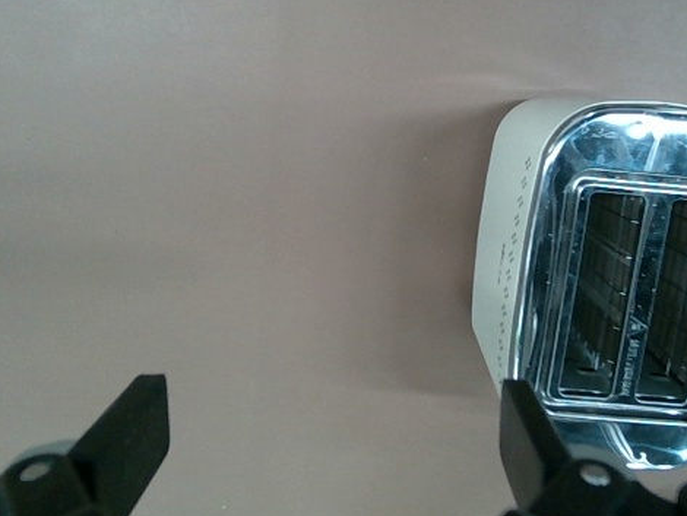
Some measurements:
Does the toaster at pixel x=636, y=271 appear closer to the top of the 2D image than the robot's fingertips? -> Yes.
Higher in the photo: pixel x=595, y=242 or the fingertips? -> In the photo, pixel x=595, y=242 appears higher than the fingertips.
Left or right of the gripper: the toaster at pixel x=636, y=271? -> Should be right.
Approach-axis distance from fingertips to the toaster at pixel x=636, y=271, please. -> Close to 0.194 m.
